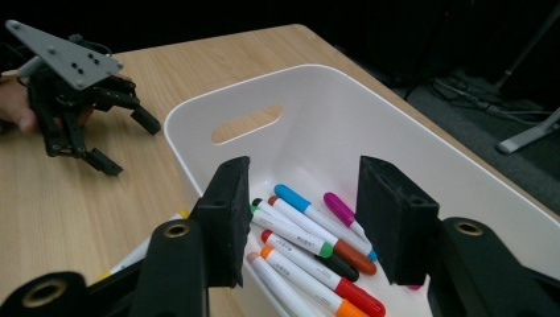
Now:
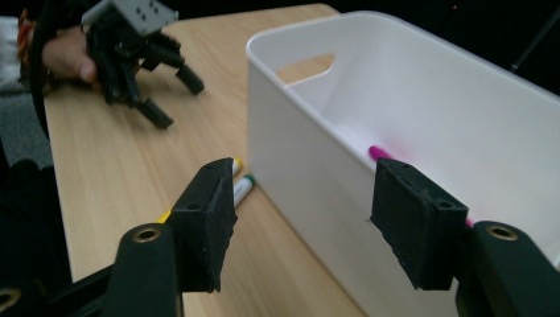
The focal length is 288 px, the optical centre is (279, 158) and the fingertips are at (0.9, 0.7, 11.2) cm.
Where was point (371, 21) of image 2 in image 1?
[317, 72]
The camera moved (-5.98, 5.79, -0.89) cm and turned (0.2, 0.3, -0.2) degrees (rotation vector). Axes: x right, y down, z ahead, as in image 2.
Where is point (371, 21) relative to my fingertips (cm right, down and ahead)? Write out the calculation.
In image 1: (317, 72)
Lens distortion: small
With the camera's turn undone = (317, 72) rotated by (-0.2, -0.3, 0.2) degrees = (316, 73)
Shift in x = 316 - 371 = -55 px
Pixels from centre = 316 - 279 = 37 px
Depth = (focal length × move right - pixels from centre × move ahead) / shift = (288 × (-5.98) - 37 × (-0.89)) / (-55) = (-1722.24 - (-32.93)) / (-55) = -1689.31 / (-55) = 30.7 cm
Right of the camera = (x - centre x) × depth / focal length = (371 - 279) × 30.7 / 288 = 9.8 cm
Down from the camera = (y - centre y) × depth / focal length = (21 - 158) × 30.7 / 288 = -14.6 cm
Offset = (right, down, depth) - fingertips = (9.8, -14.6, 30.7) - (0.9, 0.7, 11.2) = (8.9, -15.3, 19.5) cm
Between the fingers? no
